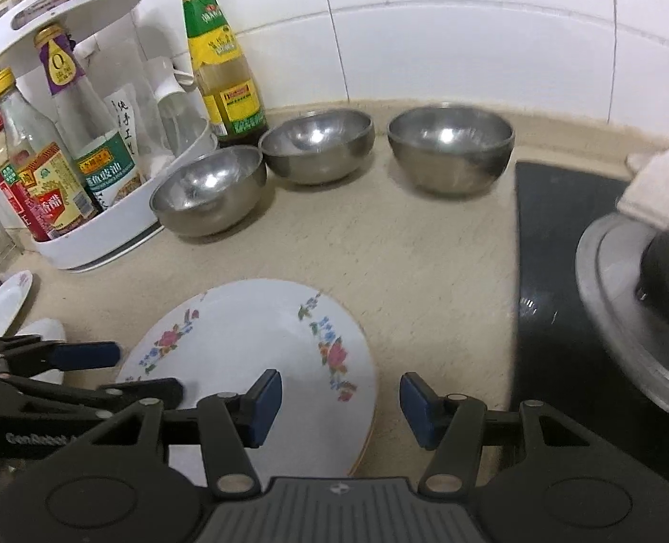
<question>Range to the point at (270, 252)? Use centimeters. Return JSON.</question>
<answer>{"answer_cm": 29.2}</answer>
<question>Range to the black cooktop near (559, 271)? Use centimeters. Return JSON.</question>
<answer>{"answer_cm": 21.1}</answer>
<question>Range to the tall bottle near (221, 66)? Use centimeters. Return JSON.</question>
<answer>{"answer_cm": 35.9}</answer>
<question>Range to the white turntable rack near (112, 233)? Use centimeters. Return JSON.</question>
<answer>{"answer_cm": 32.5}</answer>
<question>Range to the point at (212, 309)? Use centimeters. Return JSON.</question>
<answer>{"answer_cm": 24.0}</answer>
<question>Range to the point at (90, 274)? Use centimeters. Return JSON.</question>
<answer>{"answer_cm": 34.1}</answer>
